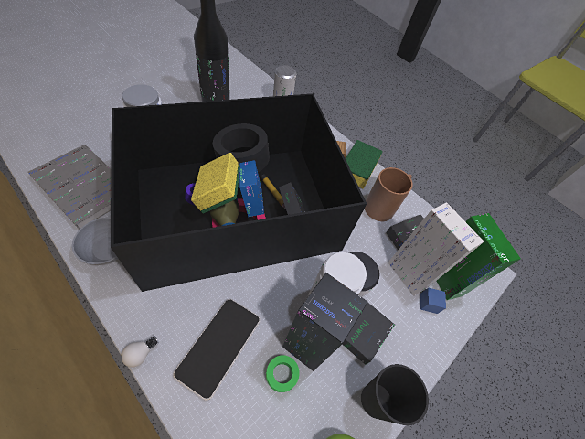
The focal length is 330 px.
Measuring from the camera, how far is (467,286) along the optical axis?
1.975ft

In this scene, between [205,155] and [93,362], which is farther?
[93,362]

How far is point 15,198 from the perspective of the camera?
4.599ft

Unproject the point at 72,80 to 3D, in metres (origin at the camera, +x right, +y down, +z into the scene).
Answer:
(-0.598, -0.379, 0.889)

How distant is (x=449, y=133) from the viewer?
211.0 centimetres

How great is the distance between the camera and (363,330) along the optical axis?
0.58 m

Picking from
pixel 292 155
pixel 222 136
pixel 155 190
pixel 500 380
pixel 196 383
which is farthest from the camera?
pixel 500 380

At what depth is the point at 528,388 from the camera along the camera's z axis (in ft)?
4.23

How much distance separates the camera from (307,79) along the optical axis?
2245 mm

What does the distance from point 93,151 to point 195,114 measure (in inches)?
11.35

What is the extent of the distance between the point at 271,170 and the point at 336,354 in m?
0.44

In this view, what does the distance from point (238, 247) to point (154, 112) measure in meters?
0.32

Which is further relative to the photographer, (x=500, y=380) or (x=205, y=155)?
(x=500, y=380)

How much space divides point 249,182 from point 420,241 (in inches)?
12.57

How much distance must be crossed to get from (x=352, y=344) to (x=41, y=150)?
0.79m

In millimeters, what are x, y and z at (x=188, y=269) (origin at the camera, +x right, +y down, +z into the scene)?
(-183, 88, 576)

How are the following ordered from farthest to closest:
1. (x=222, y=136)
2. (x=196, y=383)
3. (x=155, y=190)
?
(x=155, y=190)
(x=222, y=136)
(x=196, y=383)

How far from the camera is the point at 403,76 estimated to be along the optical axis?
2411mm

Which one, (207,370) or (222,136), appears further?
(222,136)

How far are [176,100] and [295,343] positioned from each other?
0.72 meters

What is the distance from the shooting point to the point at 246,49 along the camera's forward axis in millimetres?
2349

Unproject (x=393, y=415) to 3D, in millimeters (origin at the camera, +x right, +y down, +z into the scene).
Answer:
(157, 305, 509)

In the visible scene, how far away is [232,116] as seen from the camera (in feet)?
2.28
